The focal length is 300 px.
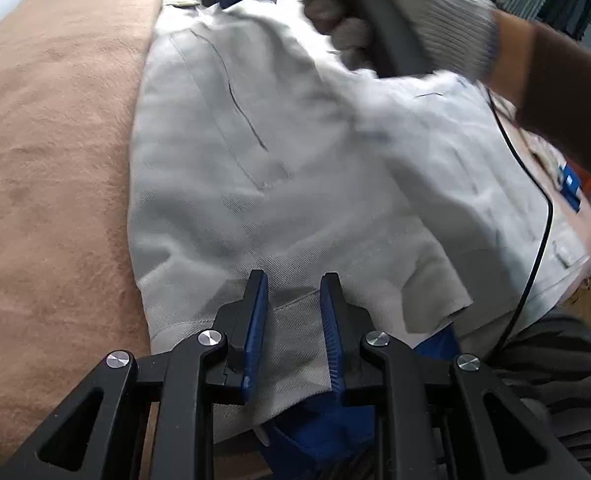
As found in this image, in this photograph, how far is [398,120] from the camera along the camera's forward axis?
0.237 metres

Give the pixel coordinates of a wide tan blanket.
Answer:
(12, 169)

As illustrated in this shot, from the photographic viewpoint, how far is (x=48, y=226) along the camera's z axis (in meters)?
0.117

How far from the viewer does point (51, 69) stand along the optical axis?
159mm

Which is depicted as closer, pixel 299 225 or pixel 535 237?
pixel 299 225

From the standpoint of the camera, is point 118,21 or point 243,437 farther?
point 118,21

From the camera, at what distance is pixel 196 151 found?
6.04 inches

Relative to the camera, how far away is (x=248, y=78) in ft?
0.617

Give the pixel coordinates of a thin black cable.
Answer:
[547, 231]

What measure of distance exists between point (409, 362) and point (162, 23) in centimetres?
30.4

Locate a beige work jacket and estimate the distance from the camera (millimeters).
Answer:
(271, 169), 157 millimeters

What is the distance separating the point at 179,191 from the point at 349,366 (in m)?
0.111

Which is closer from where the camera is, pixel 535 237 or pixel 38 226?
pixel 38 226

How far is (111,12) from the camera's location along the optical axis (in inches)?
8.81

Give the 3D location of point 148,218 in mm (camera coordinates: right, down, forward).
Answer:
(-69, -9, 130)

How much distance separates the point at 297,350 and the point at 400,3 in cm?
17.1

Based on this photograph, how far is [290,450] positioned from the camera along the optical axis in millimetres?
101

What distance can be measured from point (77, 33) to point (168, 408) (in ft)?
1.114

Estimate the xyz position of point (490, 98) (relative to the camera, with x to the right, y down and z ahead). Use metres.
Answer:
(0.327, -0.224, 0.383)

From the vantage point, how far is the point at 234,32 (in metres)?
0.203
